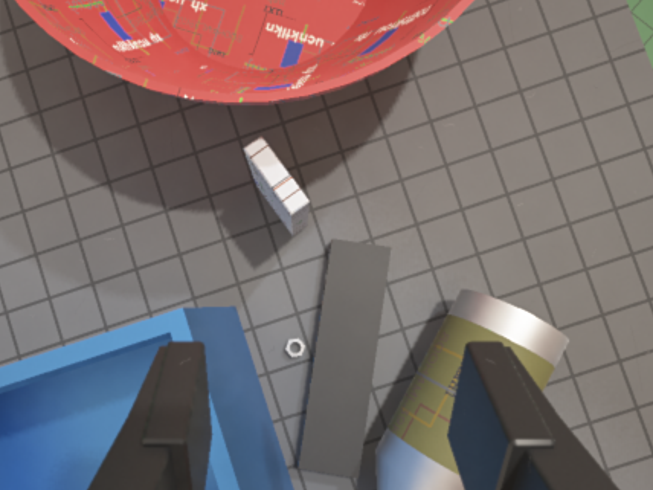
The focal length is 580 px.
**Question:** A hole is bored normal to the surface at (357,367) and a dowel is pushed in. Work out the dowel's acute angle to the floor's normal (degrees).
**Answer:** 0

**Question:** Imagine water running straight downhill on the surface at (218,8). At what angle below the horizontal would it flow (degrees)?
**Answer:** 0

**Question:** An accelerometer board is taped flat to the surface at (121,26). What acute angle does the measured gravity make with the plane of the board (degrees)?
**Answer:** 29

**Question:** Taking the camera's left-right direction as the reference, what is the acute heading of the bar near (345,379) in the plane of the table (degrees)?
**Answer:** 82

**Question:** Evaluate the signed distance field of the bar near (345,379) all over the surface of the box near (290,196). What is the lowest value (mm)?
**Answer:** 16

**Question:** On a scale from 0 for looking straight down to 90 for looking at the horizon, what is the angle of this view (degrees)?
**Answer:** 6

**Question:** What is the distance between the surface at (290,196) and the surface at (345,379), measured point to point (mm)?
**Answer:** 116

